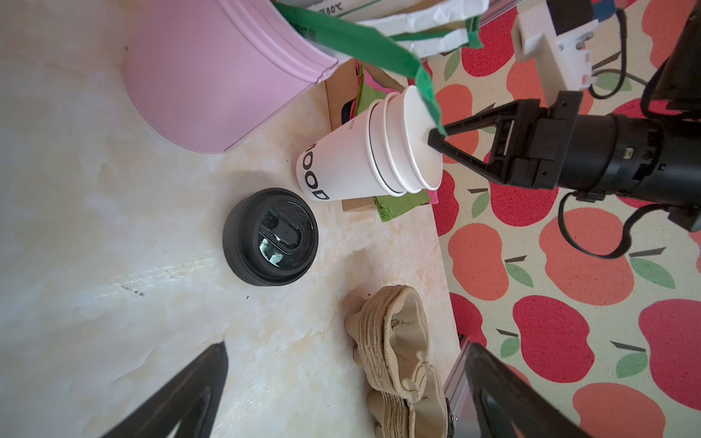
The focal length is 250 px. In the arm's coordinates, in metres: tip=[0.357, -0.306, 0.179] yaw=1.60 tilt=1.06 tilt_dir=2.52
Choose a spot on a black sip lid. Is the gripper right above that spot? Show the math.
Black sip lid: at (271, 233)
Where the gripper would land: (193, 325)
Offset right in the image: about 0.038 m
Offset up in the image: about 0.071 m
Image right, in the arm's axes = (cos(yaw), sin(yaw)) = (cos(1.60), sin(1.60)) = (-0.029, 1.000)
Image up, in the arm's axes = (-sin(yaw), cos(yaw)) = (-1.000, -0.029)
Move = offset right * image right + offset up * image up = 0.038 * (-0.029, 1.000) + 0.071 * (-1.000, -0.029) = (-0.072, 0.036) m
Goal = tip + move = (0.357, -0.306) + (-0.072, 0.036) = (0.285, -0.270) m
Distance to move = sqrt((-0.072)^2 + 0.036^2) = 0.080 m
Lined up (within 0.02 m)? 0.080 >= 0.02, so no
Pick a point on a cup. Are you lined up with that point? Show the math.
Cup: at (337, 168)
Where the gripper would land: (193, 325)
Offset right in the image: about 0.081 m
Offset up in the image: about 0.134 m
Image right, in the arm's axes = (cos(yaw), sin(yaw)) = (cos(1.60), sin(1.60)) = (-0.029, 1.000)
Image up, in the arm's axes = (-sin(yaw), cos(yaw)) = (-1.000, -0.029)
Move = offset right * image right + offset up * image up = 0.081 * (-0.029, 1.000) + 0.134 * (-1.000, -0.029) = (-0.136, 0.077) m
Goal = tip + move = (0.357, -0.306) + (-0.136, 0.077) = (0.221, -0.229) m
Distance to move = sqrt((-0.136)^2 + 0.077^2) = 0.156 m
Lined up (within 0.02 m)? 0.156 >= 0.02, so no
